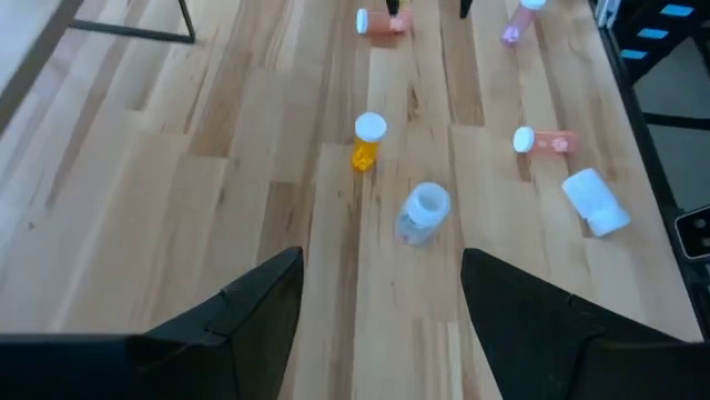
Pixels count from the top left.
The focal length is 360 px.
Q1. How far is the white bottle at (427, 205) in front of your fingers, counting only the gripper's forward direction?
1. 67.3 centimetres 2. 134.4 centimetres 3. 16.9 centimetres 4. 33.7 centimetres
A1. 3

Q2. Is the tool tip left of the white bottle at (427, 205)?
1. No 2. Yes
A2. 2

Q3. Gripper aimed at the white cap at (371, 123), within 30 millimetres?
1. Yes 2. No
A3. 1

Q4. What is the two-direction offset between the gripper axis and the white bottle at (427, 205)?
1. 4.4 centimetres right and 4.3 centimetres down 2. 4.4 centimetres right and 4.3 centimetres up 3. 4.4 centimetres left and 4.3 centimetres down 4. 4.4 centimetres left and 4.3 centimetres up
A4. 1

